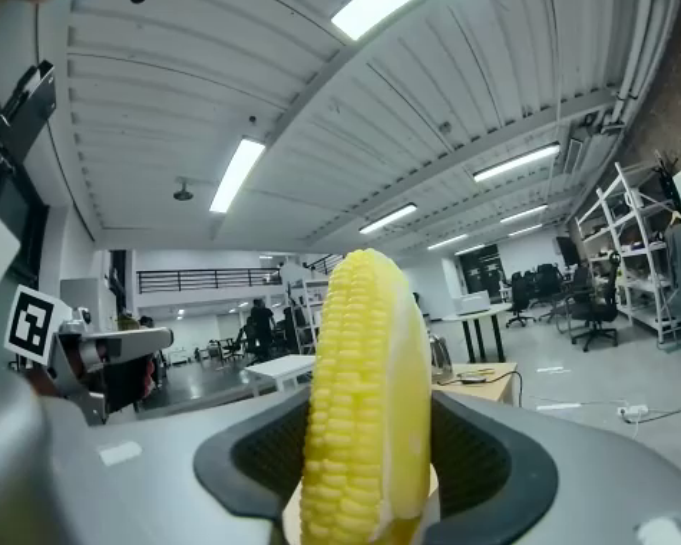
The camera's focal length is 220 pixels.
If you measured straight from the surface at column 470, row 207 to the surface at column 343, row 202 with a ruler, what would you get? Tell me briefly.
Roughly 8.6 ft in a straight line.

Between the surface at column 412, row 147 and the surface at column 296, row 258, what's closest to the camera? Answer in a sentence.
The surface at column 412, row 147 is nearer.

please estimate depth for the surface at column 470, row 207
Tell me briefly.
Somewhere near 12.5 ft.

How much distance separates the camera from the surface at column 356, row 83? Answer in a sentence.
That's 4.8 ft.

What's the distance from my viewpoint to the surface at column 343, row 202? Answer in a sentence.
It's about 11.4 ft away.

